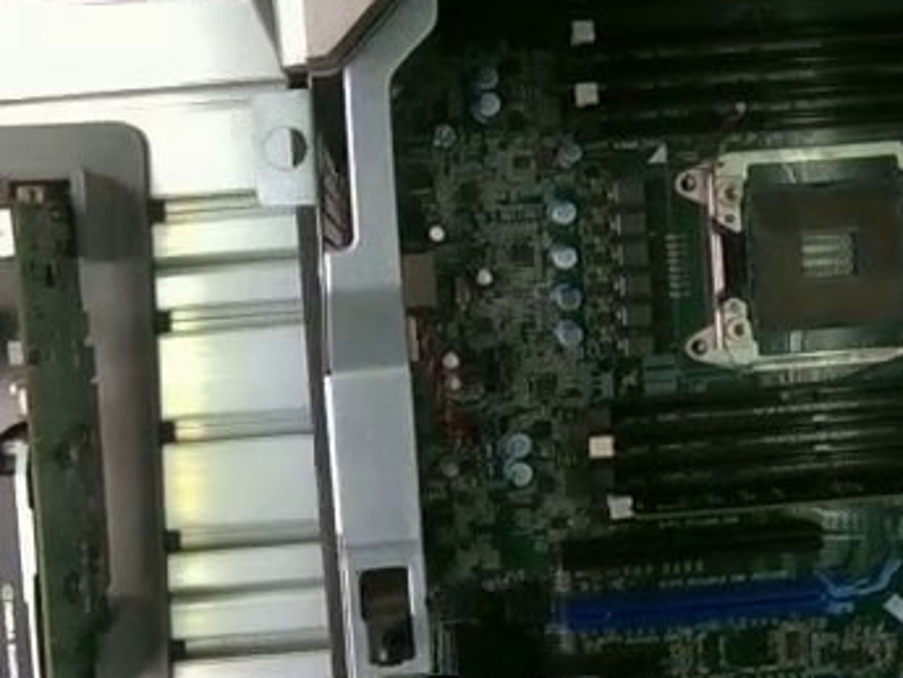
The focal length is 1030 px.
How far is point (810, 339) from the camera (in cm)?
35.3
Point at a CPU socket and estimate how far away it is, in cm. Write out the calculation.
Position in the image: (828, 247)
Edges: (810, 149), (824, 361)
Size in the image = √((824 − 810)² + (361 − 149)²) = 212 px
True size ≈ 7.3 cm
Distance = focal length × true size ÷ size in the image = 1030 × 7.3 ÷ 212 = 35.5 cm
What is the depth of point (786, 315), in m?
0.352
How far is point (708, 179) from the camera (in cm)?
35.1
